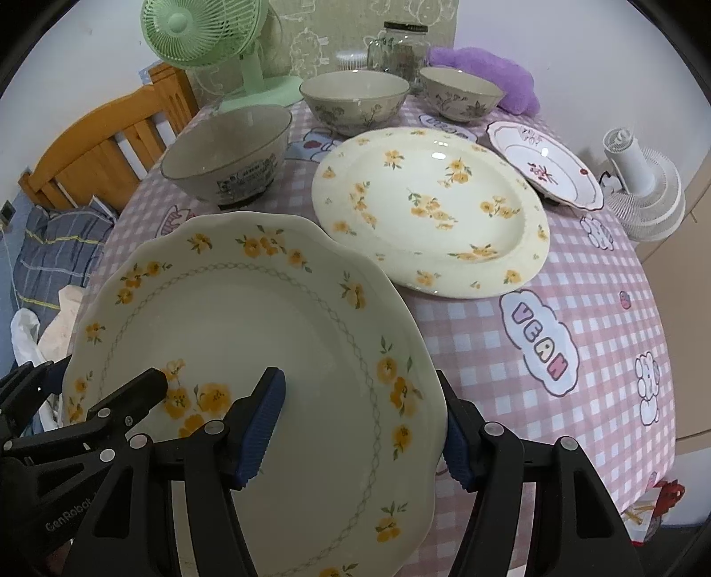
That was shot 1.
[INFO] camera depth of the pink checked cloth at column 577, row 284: 19.8 cm.
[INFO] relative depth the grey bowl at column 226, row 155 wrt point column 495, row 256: 4.9 cm.
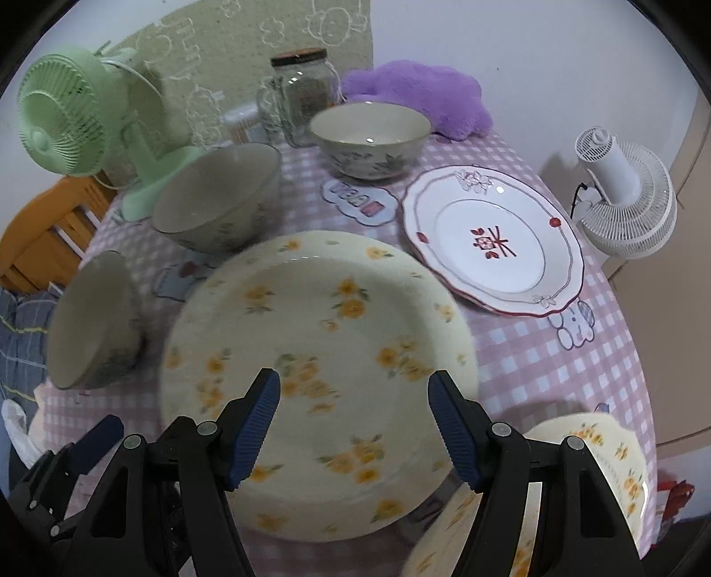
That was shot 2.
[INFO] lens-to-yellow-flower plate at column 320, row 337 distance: 19.0 cm.
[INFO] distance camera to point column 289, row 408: 16.7 cm.
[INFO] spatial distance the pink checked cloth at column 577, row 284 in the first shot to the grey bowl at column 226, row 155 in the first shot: 37.2 cm.
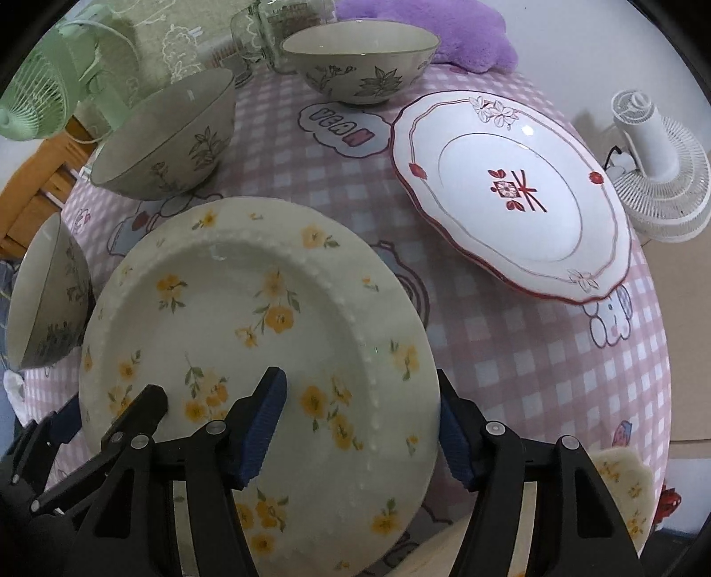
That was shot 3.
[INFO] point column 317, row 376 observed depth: 11.9 cm.
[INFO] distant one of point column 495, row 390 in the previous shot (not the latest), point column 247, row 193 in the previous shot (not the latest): Point column 247, row 193 in the previous shot (not the latest).
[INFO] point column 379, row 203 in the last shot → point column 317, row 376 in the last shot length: 10.7 cm.
